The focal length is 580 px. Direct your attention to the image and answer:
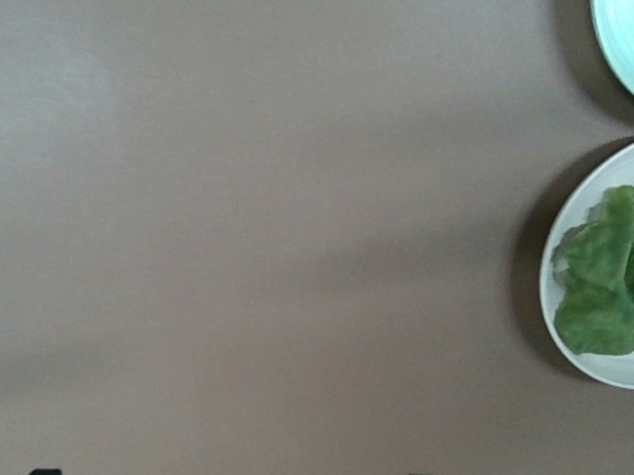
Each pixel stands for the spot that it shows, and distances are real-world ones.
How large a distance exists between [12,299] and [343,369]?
254 millimetres

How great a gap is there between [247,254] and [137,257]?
7.9 centimetres

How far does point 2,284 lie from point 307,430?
0.259m

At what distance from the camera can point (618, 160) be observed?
41.9cm

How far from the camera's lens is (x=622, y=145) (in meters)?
0.441

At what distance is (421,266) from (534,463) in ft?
0.680

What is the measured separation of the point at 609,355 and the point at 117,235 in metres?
0.382

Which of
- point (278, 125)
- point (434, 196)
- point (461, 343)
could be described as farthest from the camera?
point (461, 343)

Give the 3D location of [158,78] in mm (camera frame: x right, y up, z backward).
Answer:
(-106, 105, -388)

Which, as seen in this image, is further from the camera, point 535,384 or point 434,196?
point 535,384

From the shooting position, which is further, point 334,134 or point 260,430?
point 260,430

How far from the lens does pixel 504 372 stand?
18.56 inches

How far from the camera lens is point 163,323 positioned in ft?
1.400

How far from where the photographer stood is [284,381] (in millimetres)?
449

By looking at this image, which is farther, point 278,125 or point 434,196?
point 434,196

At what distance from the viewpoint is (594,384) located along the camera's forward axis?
0.484 meters

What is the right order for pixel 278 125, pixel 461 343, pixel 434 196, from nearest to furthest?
1. pixel 278 125
2. pixel 434 196
3. pixel 461 343

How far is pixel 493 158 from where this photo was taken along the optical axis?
0.431 metres

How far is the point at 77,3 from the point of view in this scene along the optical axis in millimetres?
372

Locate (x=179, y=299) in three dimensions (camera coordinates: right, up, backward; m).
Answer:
(-0.102, -0.046, -0.424)

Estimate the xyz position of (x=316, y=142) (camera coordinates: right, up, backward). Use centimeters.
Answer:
(-0.1, 6.6, -41.2)

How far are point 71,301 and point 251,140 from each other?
0.177 metres

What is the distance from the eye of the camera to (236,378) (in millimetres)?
444
